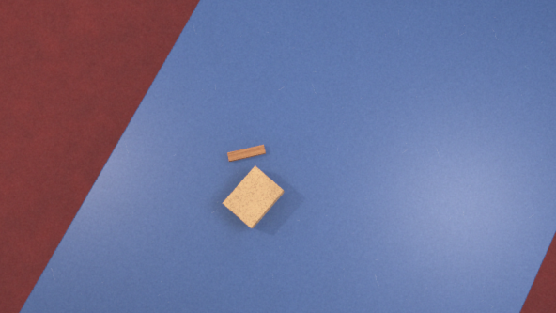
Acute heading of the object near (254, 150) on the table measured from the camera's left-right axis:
13°
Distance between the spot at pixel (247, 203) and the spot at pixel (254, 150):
0.094 meters
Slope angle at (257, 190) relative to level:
0°
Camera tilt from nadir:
8°
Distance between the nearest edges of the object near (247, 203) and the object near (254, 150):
0.021 meters
